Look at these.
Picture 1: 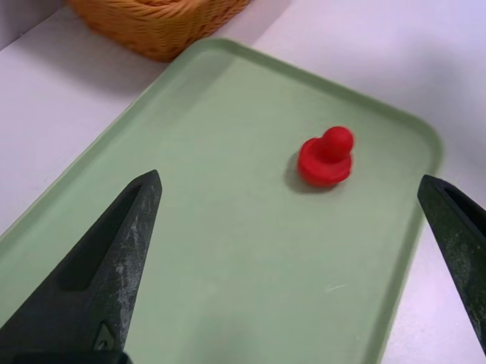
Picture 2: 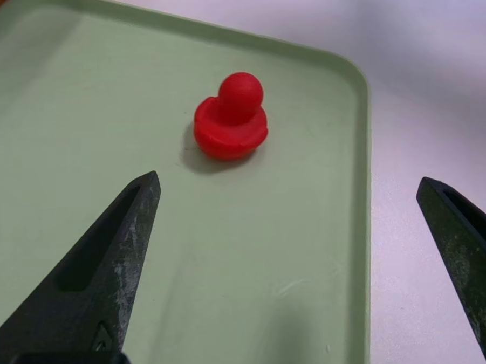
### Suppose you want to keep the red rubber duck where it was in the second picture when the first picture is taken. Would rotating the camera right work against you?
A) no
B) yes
A)

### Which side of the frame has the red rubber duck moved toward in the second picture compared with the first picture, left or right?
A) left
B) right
A)

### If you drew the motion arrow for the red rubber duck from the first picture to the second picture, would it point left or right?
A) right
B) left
B)

